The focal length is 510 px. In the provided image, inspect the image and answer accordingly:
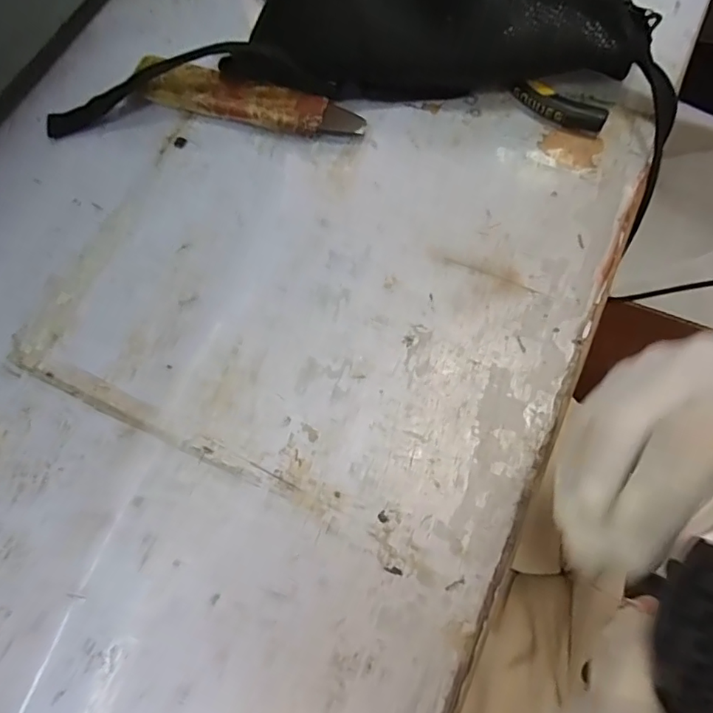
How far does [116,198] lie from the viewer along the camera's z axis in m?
0.377

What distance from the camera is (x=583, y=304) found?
1.084 feet

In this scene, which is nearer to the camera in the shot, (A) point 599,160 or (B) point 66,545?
(B) point 66,545

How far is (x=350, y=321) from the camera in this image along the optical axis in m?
0.335

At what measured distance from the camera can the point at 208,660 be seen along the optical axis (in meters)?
0.273

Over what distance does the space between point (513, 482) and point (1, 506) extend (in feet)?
0.990

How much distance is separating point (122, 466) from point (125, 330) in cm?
9.0

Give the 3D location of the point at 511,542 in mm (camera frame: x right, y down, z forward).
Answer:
(86, 104, 285)

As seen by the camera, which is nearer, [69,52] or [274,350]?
[274,350]

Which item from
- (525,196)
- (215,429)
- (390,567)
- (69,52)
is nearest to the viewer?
(390,567)

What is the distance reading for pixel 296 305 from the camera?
343 millimetres

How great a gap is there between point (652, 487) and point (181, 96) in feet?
1.303

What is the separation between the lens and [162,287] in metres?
0.347

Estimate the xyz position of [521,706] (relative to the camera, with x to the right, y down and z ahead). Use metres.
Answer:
(0.133, 0.283, 0.412)

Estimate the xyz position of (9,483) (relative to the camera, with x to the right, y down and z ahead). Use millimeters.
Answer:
(-209, 76, 307)

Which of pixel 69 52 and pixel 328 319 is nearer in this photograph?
pixel 328 319

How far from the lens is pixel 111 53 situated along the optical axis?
1.392 feet

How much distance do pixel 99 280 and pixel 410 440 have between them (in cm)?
23.8

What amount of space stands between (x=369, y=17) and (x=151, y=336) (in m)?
0.275

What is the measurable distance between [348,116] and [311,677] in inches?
14.38

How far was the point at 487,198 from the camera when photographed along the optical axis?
0.361 m

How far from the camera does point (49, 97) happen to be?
412 mm

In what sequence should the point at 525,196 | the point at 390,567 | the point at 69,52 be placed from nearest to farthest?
the point at 390,567 < the point at 525,196 < the point at 69,52
